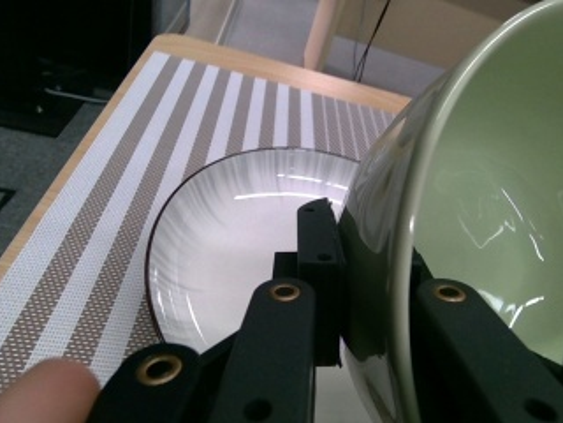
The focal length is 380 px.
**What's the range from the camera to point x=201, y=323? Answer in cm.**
Close to 17.3 centimetres.

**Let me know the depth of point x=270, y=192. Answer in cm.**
Point x=270, y=192 sits about 24.2 centimetres away.

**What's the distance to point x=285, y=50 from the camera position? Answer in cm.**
The depth is 209.9 centimetres.

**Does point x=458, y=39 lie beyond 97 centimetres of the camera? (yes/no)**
Yes.

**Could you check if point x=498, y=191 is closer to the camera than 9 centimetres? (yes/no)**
No.

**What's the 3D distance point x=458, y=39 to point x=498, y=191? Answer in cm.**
Just about 156.9 centimetres.

